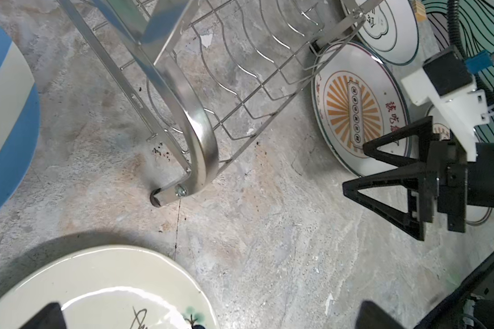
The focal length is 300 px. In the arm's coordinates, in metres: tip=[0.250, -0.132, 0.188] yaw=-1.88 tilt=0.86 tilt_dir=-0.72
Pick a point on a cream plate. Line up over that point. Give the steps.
Cream plate: pixel (112, 312)
Spot straight below the gripper: (116, 273)
Gap right in the image ≈ 0.001 m
Gap up in the image ≈ -0.028 m
Image right, in the arm's axes = (cos(yaw), sin(yaw)) = (cos(-1.88), sin(-1.88)) = (-0.304, -0.953)
Image up, in the arm's axes = (-sin(yaw), cos(yaw)) = (0.953, -0.304)
Move = gap right × image right + gap up × image up = 0.001 × (-0.304, -0.953) + (-0.028) × (0.953, -0.304) = (-0.027, 0.008) m
New position = tip + move = (0.250, -0.132) + (-0.027, 0.008) = (0.223, -0.124) m
Distance to move = √((-0.027)² + 0.008²) = 0.028 m
Lined up before the move (within 0.02 m)? 0.028 ≥ 0.02, so no
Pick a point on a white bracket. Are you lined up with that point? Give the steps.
White bracket: pixel (447, 98)
Spot straight below the gripper: (116, 273)
Gap right in the image ≈ 0.247 m
Gap up in the image ≈ 0.131 m
Image right, in the arm's axes = (cos(yaw), sin(yaw)) = (cos(-1.88), sin(-1.88)) = (-0.304, -0.953)
Image up, in the arm's axes = (-sin(yaw), cos(yaw)) = (0.953, -0.304)
Move = gap right × image right + gap up × image up = 0.247 × (-0.304, -0.953) + 0.131 × (0.953, -0.304) = (0.050, -0.275) m
New position = tip + move = (0.250, -0.132) + (0.050, -0.275) = (0.300, -0.407) m
Distance to move = √(0.050² + (-0.275)²) = 0.280 m
Lined up (within 0.02 m)? 0.280 ≥ 0.02, so no
